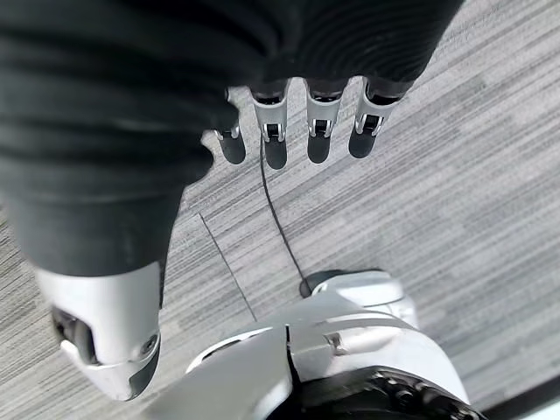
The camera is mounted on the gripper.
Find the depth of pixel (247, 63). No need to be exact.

Approx. 65 mm

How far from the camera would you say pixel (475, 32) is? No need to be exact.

Approx. 529 mm

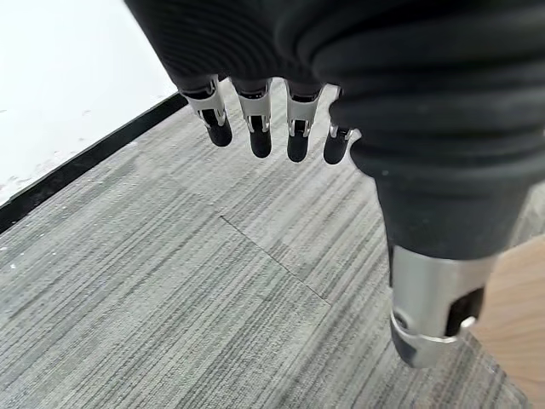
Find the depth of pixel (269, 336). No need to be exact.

Approx. 476 mm

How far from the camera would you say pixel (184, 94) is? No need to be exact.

Approx. 126 mm

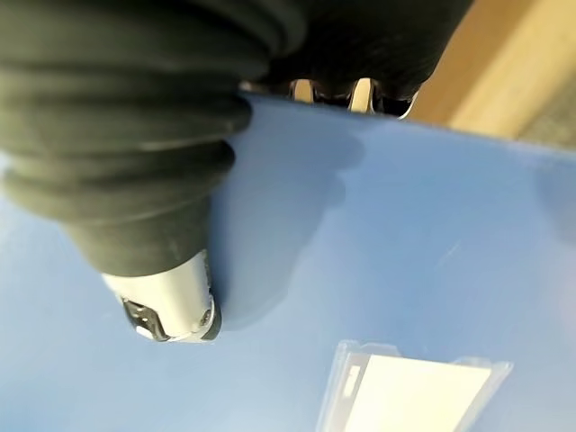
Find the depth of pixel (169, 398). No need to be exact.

Approx. 136 mm

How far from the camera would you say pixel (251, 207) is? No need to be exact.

Approx. 79 mm

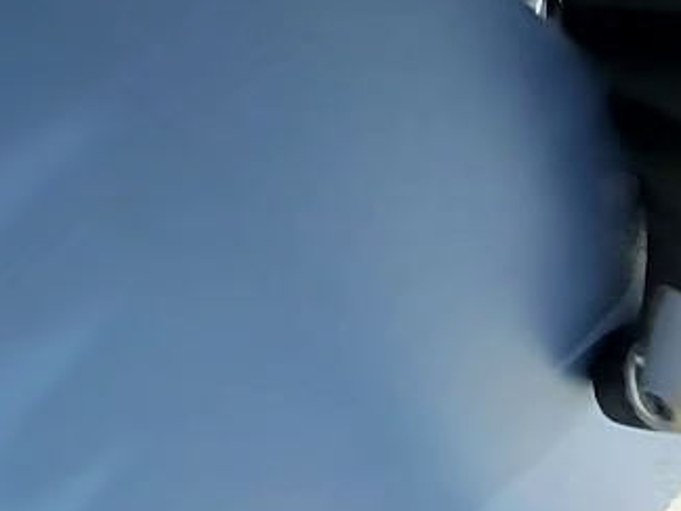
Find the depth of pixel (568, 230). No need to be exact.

Approx. 96 mm

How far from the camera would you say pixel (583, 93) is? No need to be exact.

Approx. 72 mm

